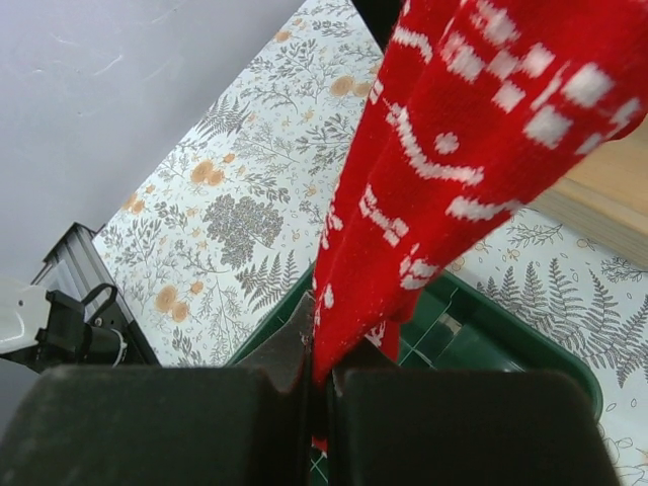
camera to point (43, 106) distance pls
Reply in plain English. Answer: Roughly 62.3cm.
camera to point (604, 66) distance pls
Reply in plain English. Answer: Roughly 4.1cm.
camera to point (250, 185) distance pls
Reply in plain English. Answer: Roughly 58.5cm.
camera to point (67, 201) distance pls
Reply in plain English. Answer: Roughly 72.0cm.
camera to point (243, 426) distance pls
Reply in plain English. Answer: Roughly 3.4cm.
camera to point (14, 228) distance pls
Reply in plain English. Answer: Roughly 68.7cm.
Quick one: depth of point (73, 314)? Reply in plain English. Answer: That's 47.9cm.
